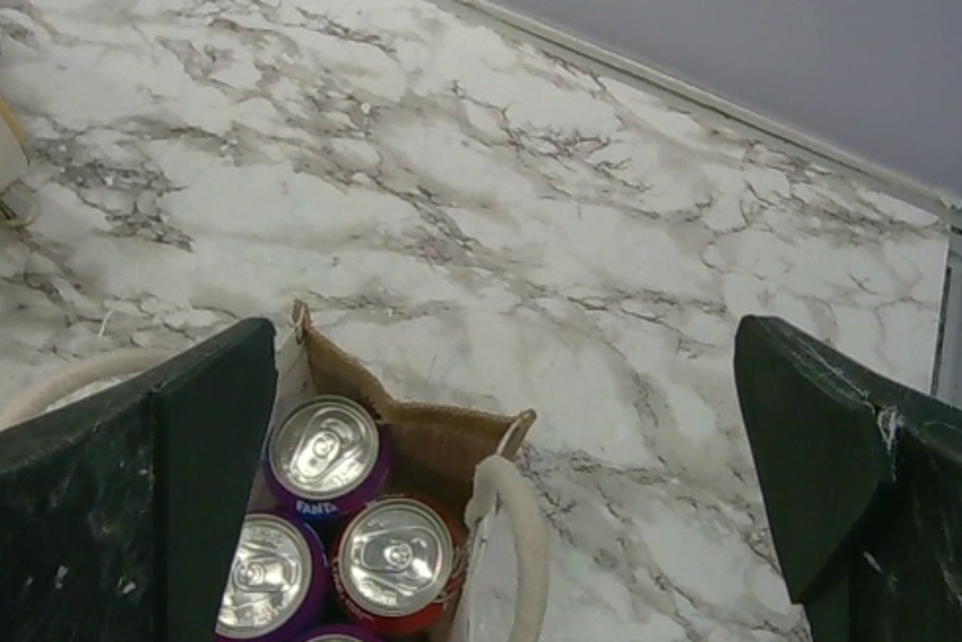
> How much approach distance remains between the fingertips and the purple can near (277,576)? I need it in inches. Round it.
1in
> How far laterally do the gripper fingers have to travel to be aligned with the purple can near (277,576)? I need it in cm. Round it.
12cm left
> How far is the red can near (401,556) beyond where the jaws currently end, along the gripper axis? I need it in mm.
37mm
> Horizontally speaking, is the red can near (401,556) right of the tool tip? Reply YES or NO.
NO
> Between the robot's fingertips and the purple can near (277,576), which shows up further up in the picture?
the robot's fingertips
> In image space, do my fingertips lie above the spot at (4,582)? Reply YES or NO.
YES
